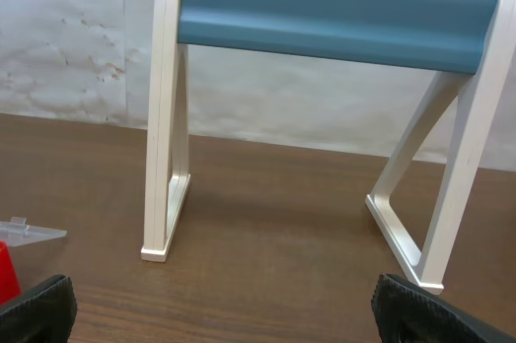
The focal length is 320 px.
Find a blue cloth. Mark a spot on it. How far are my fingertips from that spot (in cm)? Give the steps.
Where the fingertips would meet: at (225, 279), depth ≈ 9.9 cm
Blue cloth: at (415, 34), depth ≈ 27.2 cm
Forward = object depth - fingertip depth = 27.2 - 9.9 = 17.3 cm
Right of the fingertips ≈ 16.3 cm
Down from the fingertips ≈ -15.5 cm
Total distance = √(forward² + right² + down²) = √(17.3² + 16.3² + (-15.5)²) = 28.4 cm
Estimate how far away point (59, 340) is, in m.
0.089
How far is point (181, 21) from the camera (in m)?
0.276
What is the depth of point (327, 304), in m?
0.315
